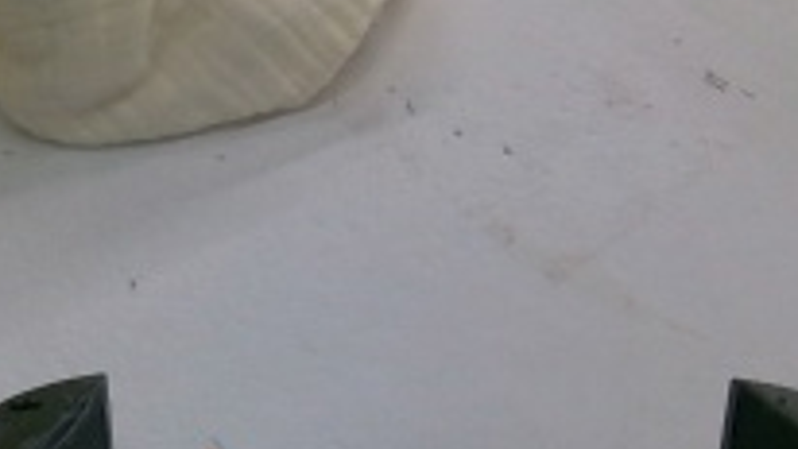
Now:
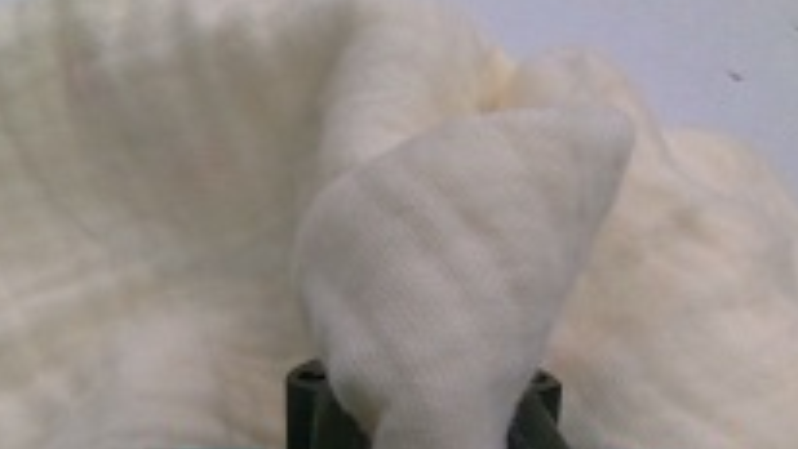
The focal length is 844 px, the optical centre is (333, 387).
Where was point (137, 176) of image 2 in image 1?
out of view
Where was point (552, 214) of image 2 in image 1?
out of view
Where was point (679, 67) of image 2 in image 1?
out of view
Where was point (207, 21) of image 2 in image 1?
out of view
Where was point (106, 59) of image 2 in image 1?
out of view
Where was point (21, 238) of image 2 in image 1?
out of view
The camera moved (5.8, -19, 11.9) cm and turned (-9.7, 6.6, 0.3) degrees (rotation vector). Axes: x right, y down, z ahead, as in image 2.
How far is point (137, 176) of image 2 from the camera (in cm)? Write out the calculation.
Same point in image 1: out of view, so can't triangulate
Depth by eye: about 14.1 cm
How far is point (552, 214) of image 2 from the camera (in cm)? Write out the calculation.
Same point in image 1: out of view, so can't triangulate
Depth by eye: about 9.8 cm
